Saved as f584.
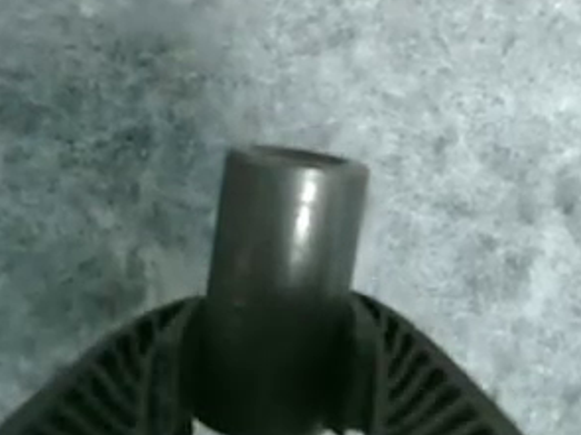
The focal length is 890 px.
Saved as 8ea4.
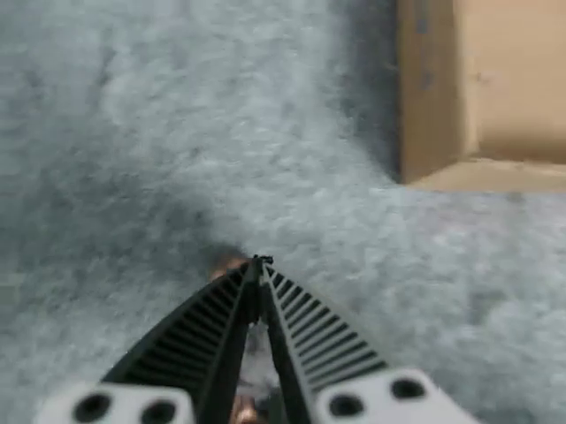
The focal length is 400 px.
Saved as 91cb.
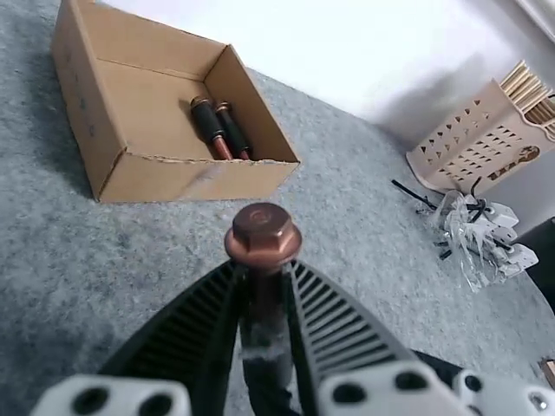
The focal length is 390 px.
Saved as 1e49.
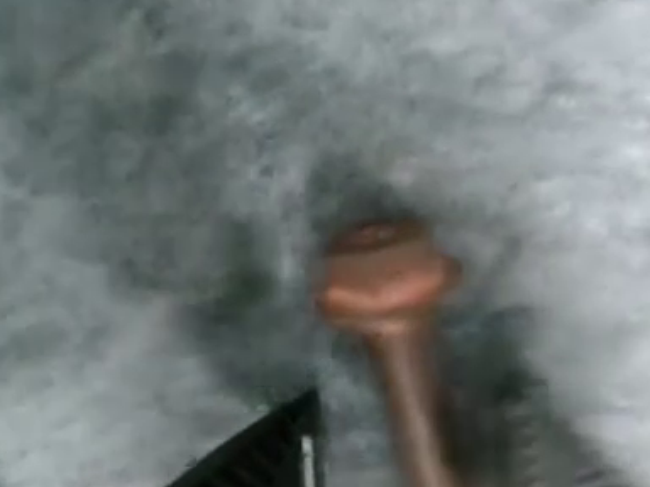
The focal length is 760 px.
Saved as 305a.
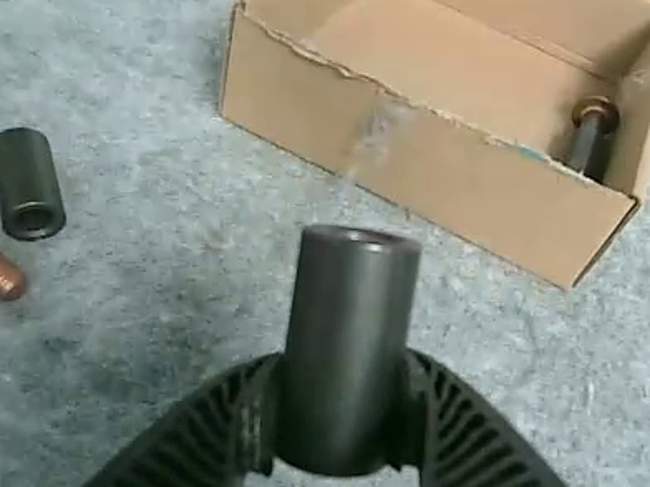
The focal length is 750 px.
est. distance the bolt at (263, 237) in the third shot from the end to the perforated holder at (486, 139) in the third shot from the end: 54.1 cm.
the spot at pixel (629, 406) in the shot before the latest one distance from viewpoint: 11.9 cm.
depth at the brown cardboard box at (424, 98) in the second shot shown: 15.8 cm.
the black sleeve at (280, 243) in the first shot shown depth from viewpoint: 10.9 cm.
